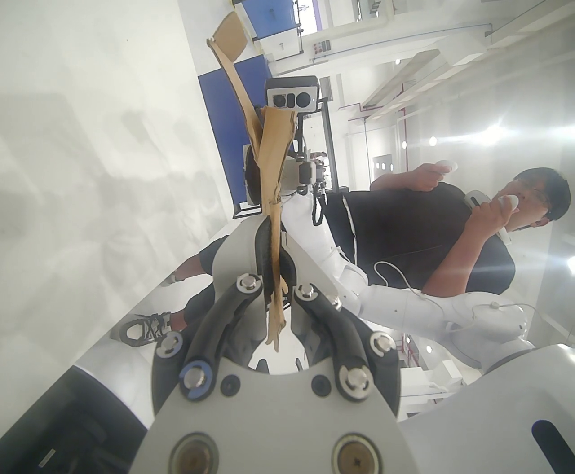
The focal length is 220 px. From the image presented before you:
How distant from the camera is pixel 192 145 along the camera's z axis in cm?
43.2

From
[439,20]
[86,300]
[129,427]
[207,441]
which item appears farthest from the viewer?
[439,20]

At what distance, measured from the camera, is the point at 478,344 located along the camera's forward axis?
0.35m

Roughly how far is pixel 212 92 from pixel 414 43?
18.902 feet

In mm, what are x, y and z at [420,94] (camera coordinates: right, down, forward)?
(3943, -3973, 5720)

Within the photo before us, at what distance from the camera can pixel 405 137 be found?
258.49 inches

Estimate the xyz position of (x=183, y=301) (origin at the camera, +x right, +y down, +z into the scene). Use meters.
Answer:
(-0.595, 0.399, 1.316)

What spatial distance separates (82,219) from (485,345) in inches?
23.89

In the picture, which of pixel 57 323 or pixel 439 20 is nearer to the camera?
pixel 57 323

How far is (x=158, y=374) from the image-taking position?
0.202ft

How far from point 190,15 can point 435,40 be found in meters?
4.84

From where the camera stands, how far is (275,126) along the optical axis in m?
0.11

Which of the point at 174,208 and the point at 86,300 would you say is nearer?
the point at 86,300

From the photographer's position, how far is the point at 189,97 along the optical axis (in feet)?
1.47

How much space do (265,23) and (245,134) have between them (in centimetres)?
497.3

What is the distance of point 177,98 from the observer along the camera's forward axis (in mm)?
400

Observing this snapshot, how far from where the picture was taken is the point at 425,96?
562.5 cm

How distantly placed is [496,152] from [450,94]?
193.0cm

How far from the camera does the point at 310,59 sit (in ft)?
15.70

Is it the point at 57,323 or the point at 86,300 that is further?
the point at 86,300

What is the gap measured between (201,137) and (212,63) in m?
2.58

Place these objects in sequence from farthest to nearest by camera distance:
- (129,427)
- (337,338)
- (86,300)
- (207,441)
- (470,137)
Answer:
1. (470,137)
2. (129,427)
3. (86,300)
4. (337,338)
5. (207,441)

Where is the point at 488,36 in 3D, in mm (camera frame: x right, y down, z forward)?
(4112, -3938, 3572)
